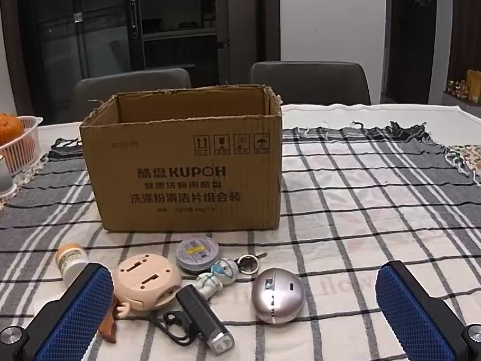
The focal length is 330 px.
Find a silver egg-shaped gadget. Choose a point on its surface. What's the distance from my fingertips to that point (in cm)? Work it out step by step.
Where the fingertips would meet: pixel (245, 262), depth ≈ 12.9 cm
Silver egg-shaped gadget: pixel (279, 294), depth ≈ 28.1 cm
Forward = object depth - fingertip depth = 28.1 - 12.9 = 15.2 cm
Right of the fingertips ≈ 3.2 cm
Down from the fingertips ≈ 7.4 cm
Total distance = √(forward² + right² + down²) = √(15.2² + 3.2² + 7.4²) = 17.2 cm
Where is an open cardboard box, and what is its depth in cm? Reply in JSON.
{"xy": [186, 167], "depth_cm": 35.8}
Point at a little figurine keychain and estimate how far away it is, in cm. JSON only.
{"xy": [219, 273], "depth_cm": 31.5}
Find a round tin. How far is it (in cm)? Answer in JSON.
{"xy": [196, 255], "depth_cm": 34.4}
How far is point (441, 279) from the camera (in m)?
0.307
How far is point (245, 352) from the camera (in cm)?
25.4
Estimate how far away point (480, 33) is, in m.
2.200
